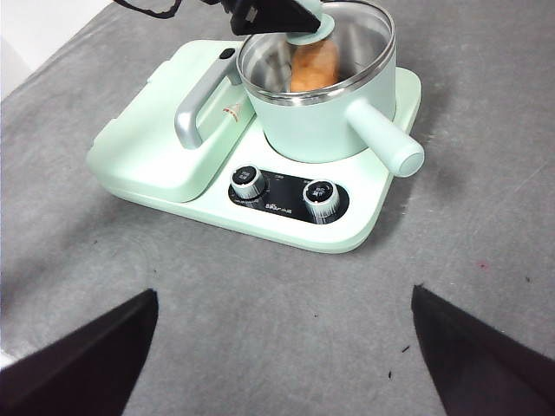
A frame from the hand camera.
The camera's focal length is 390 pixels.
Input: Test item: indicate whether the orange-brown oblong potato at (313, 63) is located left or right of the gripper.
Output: right
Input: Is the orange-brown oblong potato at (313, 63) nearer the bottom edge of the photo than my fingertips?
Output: no
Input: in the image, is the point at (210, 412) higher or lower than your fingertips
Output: lower
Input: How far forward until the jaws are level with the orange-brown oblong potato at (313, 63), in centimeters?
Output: 30.0 cm
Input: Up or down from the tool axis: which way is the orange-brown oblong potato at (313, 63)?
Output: up
